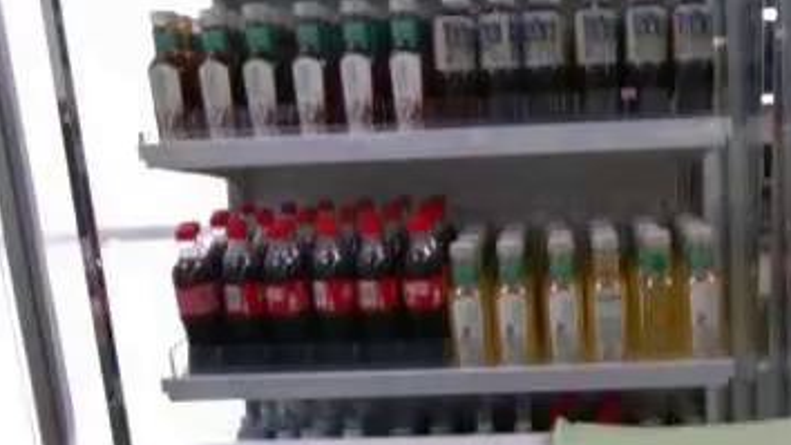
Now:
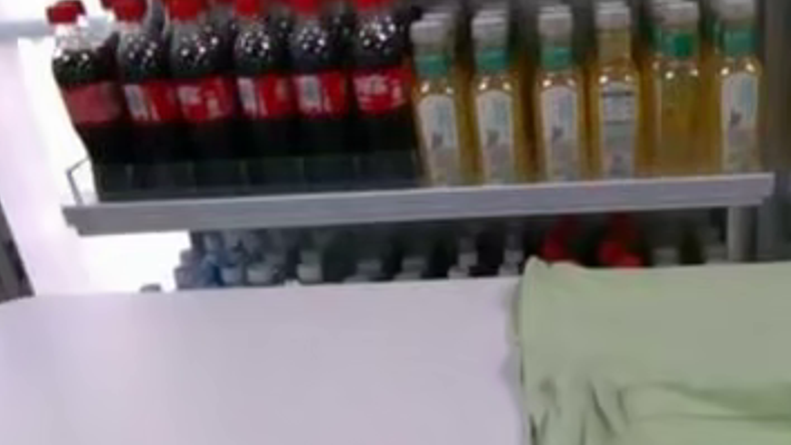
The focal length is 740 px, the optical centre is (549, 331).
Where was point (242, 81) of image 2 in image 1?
[317, 284]
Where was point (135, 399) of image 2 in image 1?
out of view
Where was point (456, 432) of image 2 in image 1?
out of view
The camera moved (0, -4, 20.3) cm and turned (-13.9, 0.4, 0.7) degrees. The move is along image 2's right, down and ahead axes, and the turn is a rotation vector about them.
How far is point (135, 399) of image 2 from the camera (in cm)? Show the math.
Same point in image 1: out of view, so can't triangulate
Depth ≈ 35.3 cm
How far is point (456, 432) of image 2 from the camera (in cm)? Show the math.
Same point in image 1: out of view, so can't triangulate
Depth ≈ 31.6 cm
